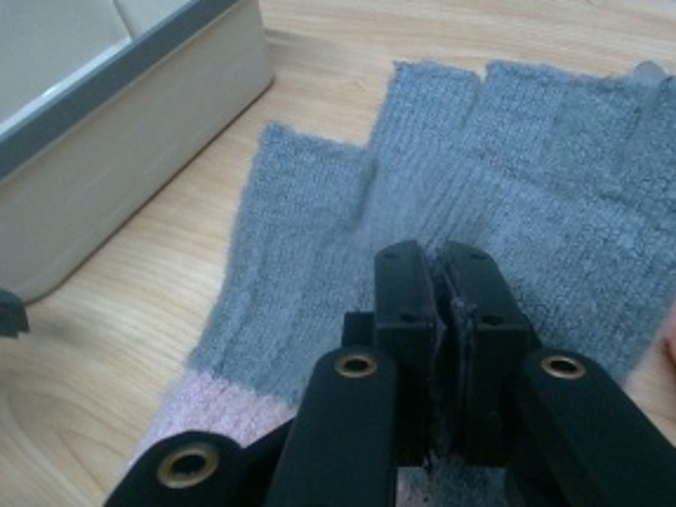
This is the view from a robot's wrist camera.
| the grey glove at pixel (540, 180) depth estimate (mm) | 106 |
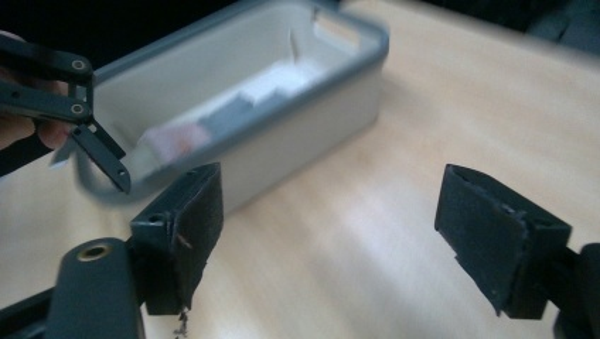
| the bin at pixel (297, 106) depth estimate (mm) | 227 |
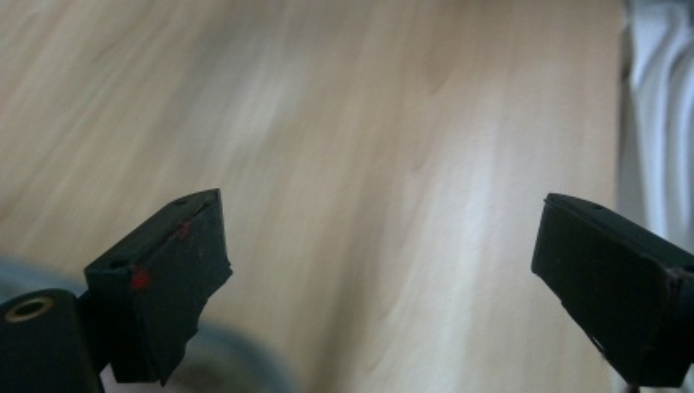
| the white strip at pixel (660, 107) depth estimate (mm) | 249 |
